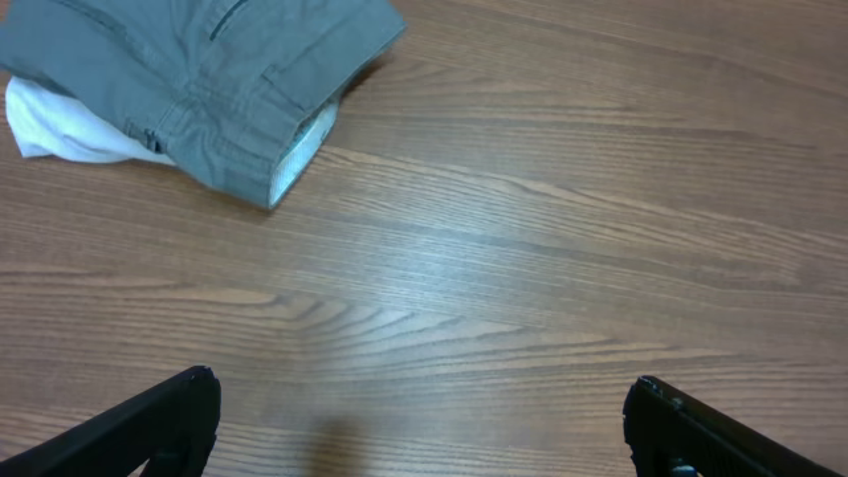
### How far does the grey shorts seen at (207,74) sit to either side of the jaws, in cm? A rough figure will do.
left: 18cm

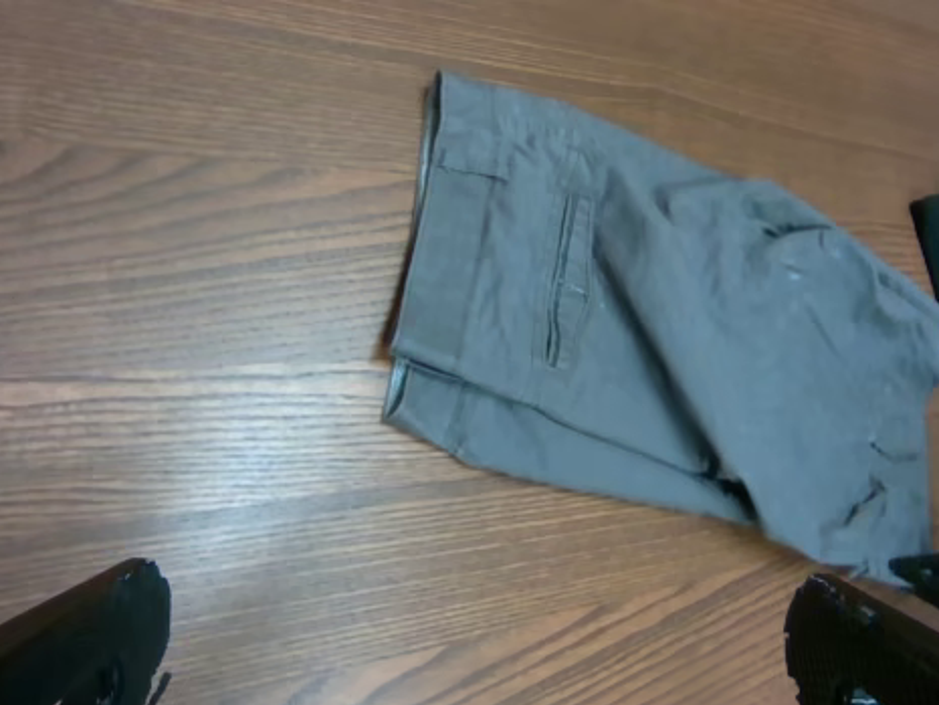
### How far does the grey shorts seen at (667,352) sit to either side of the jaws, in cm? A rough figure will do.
right: 13cm

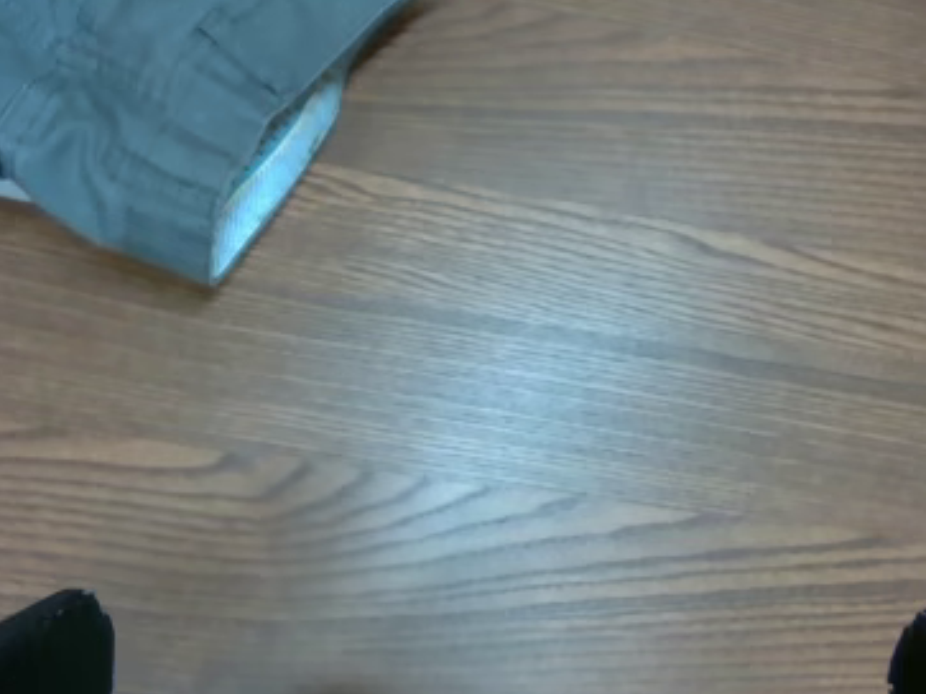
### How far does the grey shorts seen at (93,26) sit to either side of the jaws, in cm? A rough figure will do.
left: 18cm

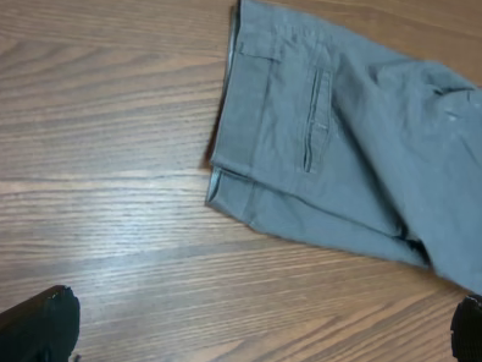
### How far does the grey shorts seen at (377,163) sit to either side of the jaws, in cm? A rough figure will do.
right: 13cm

